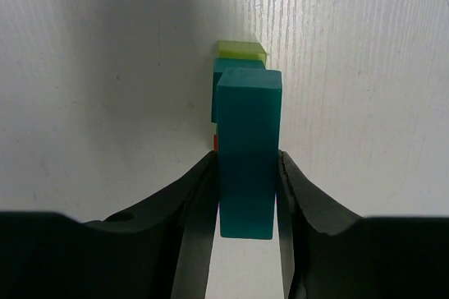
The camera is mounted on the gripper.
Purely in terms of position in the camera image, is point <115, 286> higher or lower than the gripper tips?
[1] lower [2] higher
1
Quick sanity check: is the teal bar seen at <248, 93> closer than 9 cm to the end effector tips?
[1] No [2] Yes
2
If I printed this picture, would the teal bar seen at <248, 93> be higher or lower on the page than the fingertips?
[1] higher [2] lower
1
